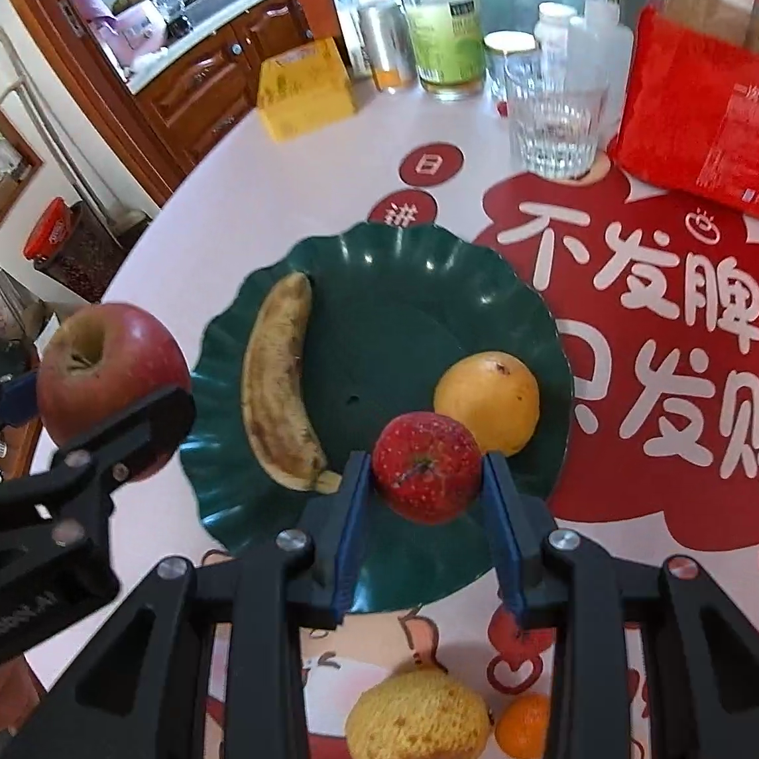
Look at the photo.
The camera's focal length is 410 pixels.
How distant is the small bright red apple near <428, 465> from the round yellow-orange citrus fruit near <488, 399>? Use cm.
8 cm
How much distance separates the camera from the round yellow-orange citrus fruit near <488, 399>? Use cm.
18 cm
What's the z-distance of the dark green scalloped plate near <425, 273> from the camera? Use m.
0.26 m
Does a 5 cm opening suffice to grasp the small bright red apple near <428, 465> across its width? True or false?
True
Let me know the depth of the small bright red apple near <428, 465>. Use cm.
11 cm
